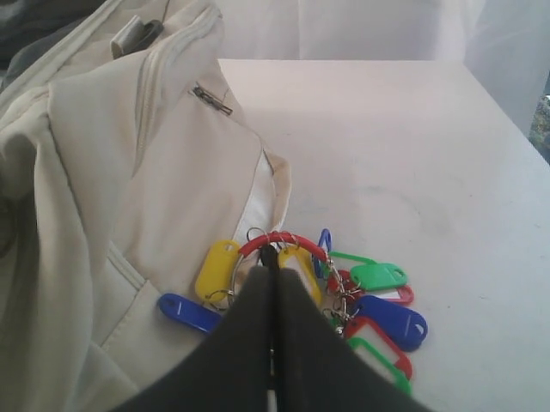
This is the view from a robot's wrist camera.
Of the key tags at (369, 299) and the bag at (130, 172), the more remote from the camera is the key tags.
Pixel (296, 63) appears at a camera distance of 68.9 cm.
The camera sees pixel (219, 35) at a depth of 30.1 cm.
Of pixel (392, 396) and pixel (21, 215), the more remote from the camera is pixel (21, 215).
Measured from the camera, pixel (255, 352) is 7.6 cm away.
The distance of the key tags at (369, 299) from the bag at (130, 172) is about 18.2 cm.
